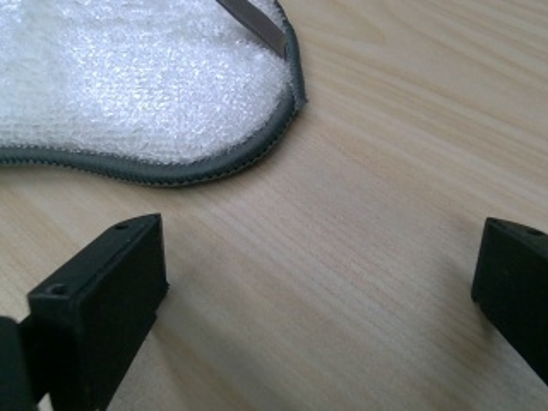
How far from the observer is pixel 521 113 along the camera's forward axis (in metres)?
0.132

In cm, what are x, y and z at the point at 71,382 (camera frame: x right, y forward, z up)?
(-3.2, 5.8, -2.8)

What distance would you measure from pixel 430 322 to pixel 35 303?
90 millimetres

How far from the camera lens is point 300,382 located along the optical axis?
0.093 m

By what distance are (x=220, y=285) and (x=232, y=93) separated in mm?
69

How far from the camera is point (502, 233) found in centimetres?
7.8

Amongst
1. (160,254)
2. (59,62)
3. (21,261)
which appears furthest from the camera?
(59,62)

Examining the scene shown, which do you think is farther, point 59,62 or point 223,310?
point 59,62

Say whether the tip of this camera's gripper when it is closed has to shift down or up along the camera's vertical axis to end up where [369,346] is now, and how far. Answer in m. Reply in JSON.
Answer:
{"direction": "down", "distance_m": 0.030}

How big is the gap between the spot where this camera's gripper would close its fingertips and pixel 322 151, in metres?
0.028

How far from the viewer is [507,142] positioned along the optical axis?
0.414ft

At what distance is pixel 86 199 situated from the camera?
11.8 centimetres

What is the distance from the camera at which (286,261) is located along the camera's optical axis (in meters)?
0.107

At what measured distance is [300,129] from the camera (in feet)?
0.425

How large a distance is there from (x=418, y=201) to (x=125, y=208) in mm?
91

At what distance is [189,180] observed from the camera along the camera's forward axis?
11.6cm

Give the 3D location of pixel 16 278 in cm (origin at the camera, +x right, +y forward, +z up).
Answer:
(-7.3, 10.6, -2.0)

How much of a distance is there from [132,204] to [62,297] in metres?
0.065

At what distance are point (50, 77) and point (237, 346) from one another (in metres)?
0.114

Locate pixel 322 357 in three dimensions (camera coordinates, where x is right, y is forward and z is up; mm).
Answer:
(13, 95, -39)

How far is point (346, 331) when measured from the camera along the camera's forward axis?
9.8cm

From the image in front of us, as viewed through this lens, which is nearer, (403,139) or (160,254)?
(160,254)

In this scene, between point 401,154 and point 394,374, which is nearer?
point 394,374

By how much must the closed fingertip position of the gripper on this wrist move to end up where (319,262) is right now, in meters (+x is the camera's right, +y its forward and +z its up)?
(0.002, -0.006, -0.010)

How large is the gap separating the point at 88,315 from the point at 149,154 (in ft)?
0.231

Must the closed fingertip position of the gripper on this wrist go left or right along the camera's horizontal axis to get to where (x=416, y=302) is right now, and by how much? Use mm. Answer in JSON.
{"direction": "right", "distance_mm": 28}

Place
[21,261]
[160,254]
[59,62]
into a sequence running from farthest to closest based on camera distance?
[59,62] → [21,261] → [160,254]
